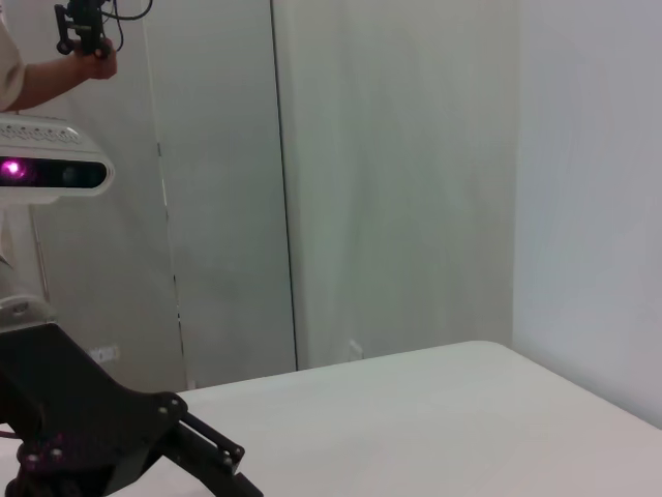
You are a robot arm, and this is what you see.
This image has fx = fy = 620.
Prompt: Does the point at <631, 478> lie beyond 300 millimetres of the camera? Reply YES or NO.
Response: YES

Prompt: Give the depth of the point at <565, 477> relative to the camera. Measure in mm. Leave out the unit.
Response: 479

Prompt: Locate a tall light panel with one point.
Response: <394, 176>

